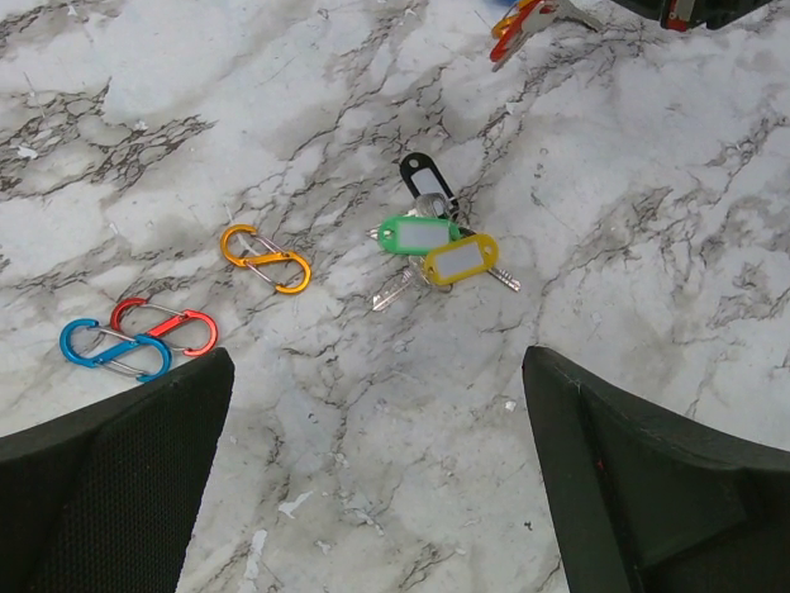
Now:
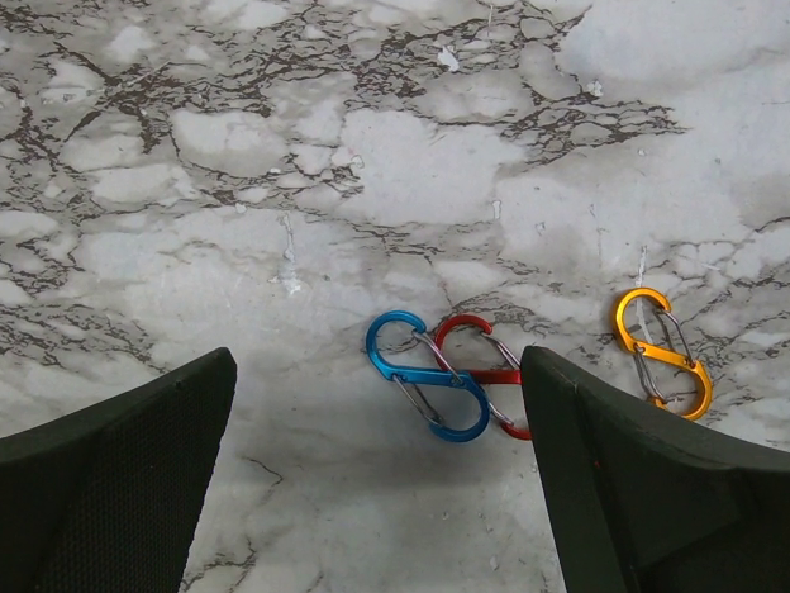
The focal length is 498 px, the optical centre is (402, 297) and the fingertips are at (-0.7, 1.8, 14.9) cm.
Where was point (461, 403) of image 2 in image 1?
[151, 355]
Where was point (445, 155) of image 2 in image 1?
[58, 212]
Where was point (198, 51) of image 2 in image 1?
out of view
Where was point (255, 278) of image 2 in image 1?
out of view
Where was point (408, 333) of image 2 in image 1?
[93, 332]
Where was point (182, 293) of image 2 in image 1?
out of view
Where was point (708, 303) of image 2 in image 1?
[283, 215]
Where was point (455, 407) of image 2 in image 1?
[149, 359]
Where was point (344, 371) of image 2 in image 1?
[61, 380]
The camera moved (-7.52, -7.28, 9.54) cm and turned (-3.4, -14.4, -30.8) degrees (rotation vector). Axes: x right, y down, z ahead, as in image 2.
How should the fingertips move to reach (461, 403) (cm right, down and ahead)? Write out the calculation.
Match in image 1: (151, 355)
Lens distortion: small
Corrected for the turn = (151, 355) rotated by (3.4, 14.4, 30.8) degrees = (300, 229)
Parallax in y = 229 − 403 = -174 px
Pixels from centre = 229 − 297 = -68 px
Depth = (focal length × move down − pixels from centre × move ahead) ÷ parallax = (498 × (-7.28) − (-68) × 9.54) ÷ (-174) = (-3625.44 − (-648.72)) ÷ (-174) = -2976.72 ÷ (-174) = 17.1 cm
Right of the camera = (x − centre x) × depth ÷ focal length = (461 − 402) × 17.1 ÷ 498 = 2.0 cm
Down from the camera = (y − centre y) × depth ÷ focal length = (403 − 297) × 17.1 ÷ 498 = 3.6 cm
Offset = (right, down, depth) − fingertips = (2.0, 3.6, 17.1) − (-0.7, 1.8, 14.9) = (2.7, 1.8, 2.2) cm
Between the fingers? no
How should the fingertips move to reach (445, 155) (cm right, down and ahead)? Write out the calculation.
Match in image 1: (58, 212)
Lens distortion: small
Corrected for the turn = (58, 212) rotated by (3.4, 14.4, 30.8) degrees = (295, 74)
Parallax in x = 295 − 445 = -150 px
Pixels from centre = 295 − 402 = -107 px
Depth = (focal length × move right − pixels from centre × move ahead) ÷ parallax = (498 × (-7.52) − (-107) × 9.54) ÷ (-150) = (-3744.96 − (-1020.78)) ÷ (-150) = -2724.18 ÷ (-150) = 18.2 cm
Right of the camera = (x − centre x) × depth ÷ focal length = (445 − 402) × 18.2 ÷ 498 = 1.6 cm
Down from the camera = (y − centre y) × depth ÷ focal length = (155 − 297) × 18.2 ÷ 498 = -5.2 cm
Offset = (right, down, depth) − fingertips = (1.6, -5.2, 18.2) − (-0.7, 1.8, 14.9) = (2.3, -7.0, 3.3) cm
Between the fingers? no
